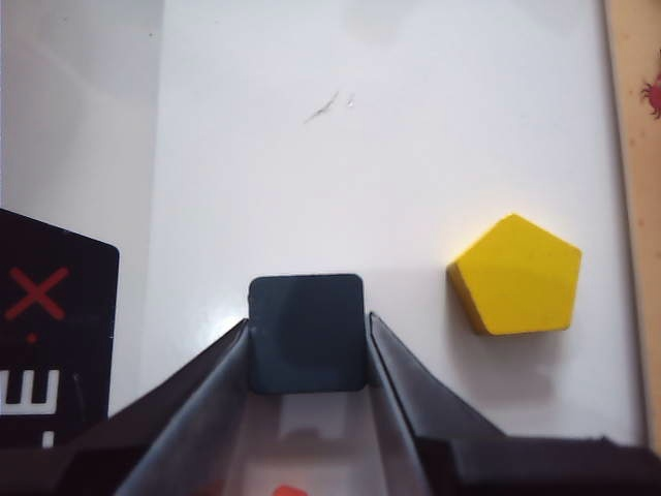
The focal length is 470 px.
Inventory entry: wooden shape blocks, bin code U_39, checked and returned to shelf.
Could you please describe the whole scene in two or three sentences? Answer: A dark gripper is positioned over a white surface, with a dark, square-faced block at its fingers. To the right sits a yellow pentagon-shaped block, and a light tan strip with a small red design runs along the right edge. On the left, part of a black object with red and white markings is visible.
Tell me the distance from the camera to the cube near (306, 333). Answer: Roughly 12.5 centimeters from the viewpoint.
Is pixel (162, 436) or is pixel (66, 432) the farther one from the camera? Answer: Pixel (66, 432), I'd say.
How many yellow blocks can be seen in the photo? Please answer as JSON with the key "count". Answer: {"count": 1}
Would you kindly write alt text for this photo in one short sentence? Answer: A robot gripper at a dark block on a white surface, with a yellow block nearby.
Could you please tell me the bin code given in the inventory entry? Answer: The bin code is U_39.
